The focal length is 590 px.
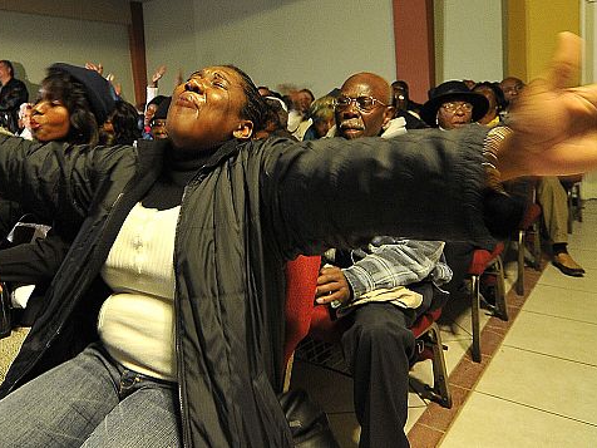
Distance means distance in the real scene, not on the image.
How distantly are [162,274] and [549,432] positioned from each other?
163 cm

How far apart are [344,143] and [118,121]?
1.42 metres

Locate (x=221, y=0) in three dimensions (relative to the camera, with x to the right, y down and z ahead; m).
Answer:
(-1.14, -3.28, 8.60)

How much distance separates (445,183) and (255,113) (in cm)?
61

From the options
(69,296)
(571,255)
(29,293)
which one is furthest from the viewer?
(571,255)

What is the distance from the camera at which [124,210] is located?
1.19m

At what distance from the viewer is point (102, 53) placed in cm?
906

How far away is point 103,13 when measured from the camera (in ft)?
29.1

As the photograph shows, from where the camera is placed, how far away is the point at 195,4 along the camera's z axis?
8.91m

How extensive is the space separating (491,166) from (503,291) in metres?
2.61

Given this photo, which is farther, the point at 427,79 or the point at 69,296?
the point at 427,79

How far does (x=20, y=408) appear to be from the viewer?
3.50 ft

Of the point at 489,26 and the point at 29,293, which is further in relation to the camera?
the point at 489,26

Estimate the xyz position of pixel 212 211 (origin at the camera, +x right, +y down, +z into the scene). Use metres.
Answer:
(-0.16, -0.02, 1.06)

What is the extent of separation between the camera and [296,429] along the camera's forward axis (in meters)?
1.22

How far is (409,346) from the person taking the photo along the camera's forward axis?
5.92ft

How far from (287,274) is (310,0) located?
23.8 feet

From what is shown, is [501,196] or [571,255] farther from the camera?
[571,255]

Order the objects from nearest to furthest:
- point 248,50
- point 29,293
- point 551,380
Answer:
point 29,293, point 551,380, point 248,50

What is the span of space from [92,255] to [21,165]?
0.33 metres

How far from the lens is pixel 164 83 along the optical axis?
9584 mm

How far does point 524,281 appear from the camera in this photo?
12.9 ft

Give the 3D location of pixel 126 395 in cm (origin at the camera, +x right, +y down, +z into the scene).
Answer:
(-35, 35, 116)
